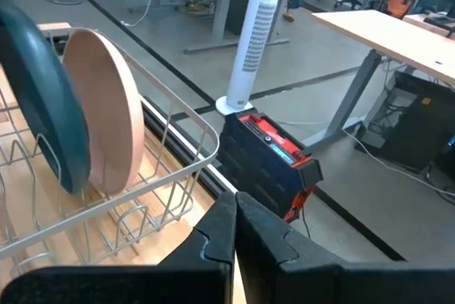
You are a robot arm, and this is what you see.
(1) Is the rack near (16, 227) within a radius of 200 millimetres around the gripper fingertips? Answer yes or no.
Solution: no
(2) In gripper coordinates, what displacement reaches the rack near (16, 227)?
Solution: left by 240 millimetres; down by 137 millimetres; forward by 181 millimetres
